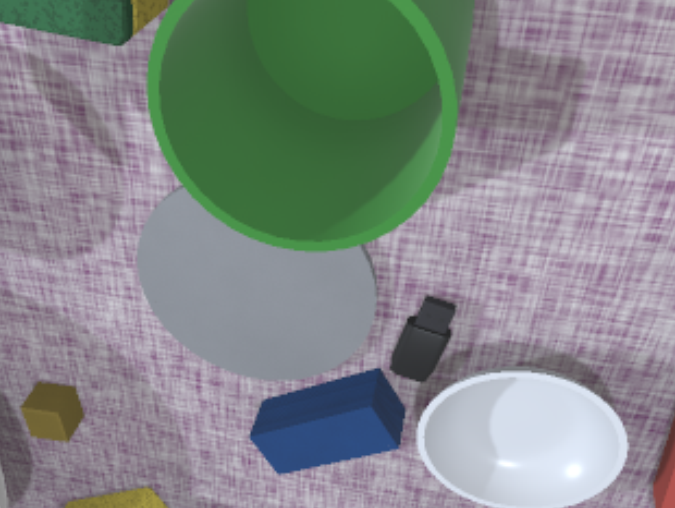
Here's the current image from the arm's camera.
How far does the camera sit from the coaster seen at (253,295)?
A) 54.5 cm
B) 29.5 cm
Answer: B
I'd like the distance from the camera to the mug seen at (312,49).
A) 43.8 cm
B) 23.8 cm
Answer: B
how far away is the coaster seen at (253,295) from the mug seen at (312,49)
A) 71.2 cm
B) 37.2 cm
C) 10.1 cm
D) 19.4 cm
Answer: C
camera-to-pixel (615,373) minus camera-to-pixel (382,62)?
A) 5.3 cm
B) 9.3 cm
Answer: A
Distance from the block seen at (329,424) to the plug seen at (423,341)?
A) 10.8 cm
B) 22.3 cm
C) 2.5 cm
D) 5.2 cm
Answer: D
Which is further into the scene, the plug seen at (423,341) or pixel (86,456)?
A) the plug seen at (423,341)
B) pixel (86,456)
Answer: B
